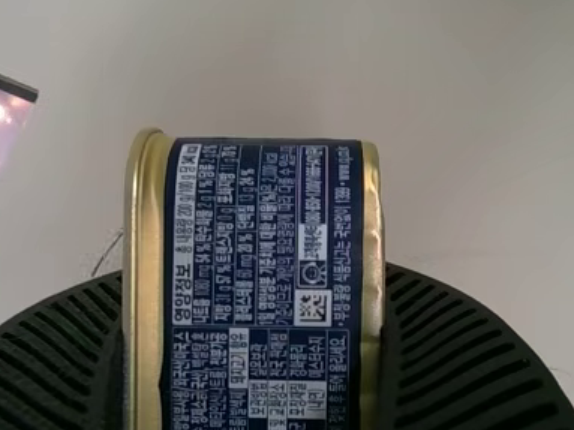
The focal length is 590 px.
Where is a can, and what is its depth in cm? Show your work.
Pixel: (254, 268)
Edges: (127, 358), (377, 361)
Size in pixels = √((377 - 127)² + (361 - 358)²) = 250 px
Actual size ≈ 4.4 cm
Depth = focal length × actual size / size in pixels = 590 × 4.4 / 250 = 10.4 cm
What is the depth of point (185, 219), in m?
0.107
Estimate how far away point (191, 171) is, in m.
0.109
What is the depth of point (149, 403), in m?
0.103
